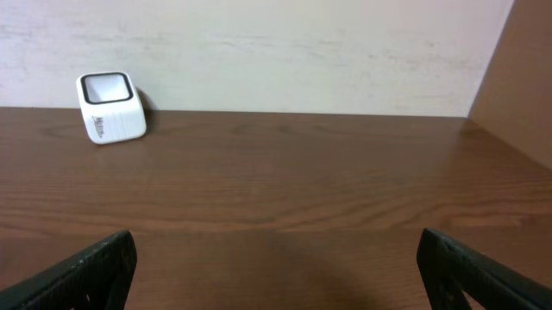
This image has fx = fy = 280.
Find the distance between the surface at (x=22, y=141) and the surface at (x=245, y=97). 39.1cm.
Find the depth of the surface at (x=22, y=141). 45.2cm.
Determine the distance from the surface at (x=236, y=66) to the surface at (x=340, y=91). 22.8cm.
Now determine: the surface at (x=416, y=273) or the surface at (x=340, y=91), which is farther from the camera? The surface at (x=340, y=91).
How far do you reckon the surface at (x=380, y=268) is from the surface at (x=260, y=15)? 46.3cm.
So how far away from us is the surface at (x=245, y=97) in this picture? 59.6cm.
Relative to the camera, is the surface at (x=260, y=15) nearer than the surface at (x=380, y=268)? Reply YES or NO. NO.
